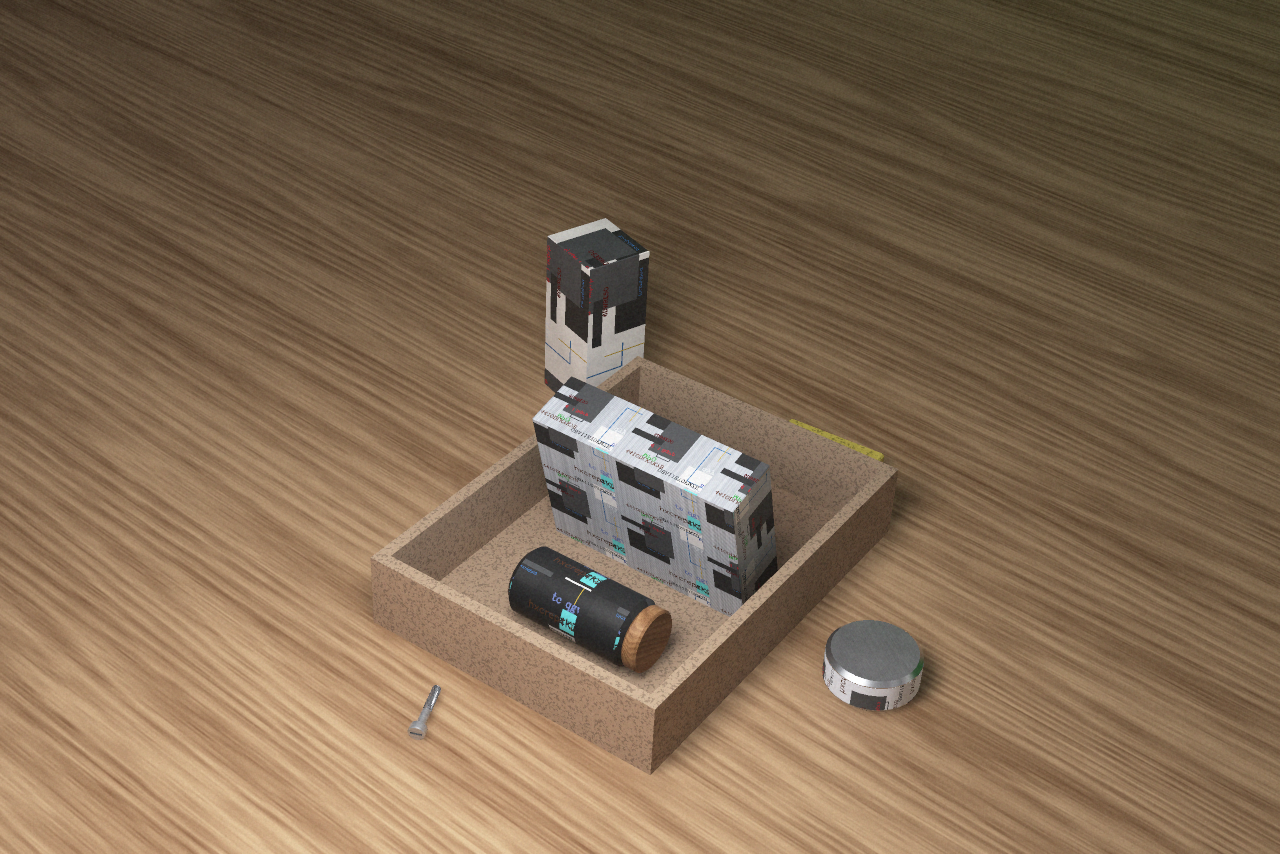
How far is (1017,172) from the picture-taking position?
2.397 m

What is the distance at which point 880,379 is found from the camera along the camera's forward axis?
78.85 inches

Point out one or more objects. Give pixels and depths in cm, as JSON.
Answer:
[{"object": "bolt", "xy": [419, 725], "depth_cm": 153.8}, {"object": "box", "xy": [593, 303], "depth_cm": 183.8}]

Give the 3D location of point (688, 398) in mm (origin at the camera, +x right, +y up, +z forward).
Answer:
(48, 28, 1852)

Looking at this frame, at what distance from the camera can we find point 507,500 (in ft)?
5.740

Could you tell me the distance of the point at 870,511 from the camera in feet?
5.675

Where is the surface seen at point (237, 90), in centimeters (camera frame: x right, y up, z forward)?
(-53.5, 44.7, 248.2)

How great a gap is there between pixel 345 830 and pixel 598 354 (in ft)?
1.968

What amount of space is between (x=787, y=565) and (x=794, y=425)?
20.9cm

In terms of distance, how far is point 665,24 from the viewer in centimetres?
271.5

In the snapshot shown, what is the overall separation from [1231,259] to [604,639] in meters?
1.059

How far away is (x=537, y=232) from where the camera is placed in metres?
2.219

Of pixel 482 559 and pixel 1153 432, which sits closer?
pixel 482 559

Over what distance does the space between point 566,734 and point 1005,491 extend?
55.2cm

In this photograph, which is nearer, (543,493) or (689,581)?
(689,581)

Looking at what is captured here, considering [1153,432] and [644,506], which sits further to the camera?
[1153,432]

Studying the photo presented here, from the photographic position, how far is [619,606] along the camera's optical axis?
62.66 inches

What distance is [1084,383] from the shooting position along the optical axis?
6.609ft
